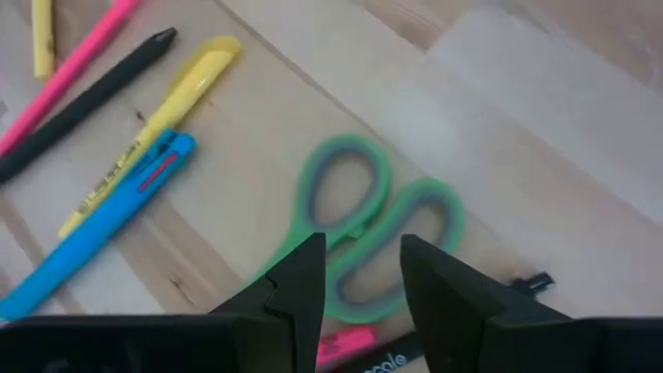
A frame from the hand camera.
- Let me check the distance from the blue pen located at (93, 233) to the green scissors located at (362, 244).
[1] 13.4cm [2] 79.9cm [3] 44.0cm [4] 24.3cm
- 1
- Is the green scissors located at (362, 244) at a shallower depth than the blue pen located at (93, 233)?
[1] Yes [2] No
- 1
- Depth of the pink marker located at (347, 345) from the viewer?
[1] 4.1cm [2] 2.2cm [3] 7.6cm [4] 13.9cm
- 4
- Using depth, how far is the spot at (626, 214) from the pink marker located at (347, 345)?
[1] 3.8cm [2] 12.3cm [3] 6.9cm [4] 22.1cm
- 2
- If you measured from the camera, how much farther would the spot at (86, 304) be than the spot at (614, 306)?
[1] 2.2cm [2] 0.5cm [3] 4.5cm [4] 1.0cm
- 3
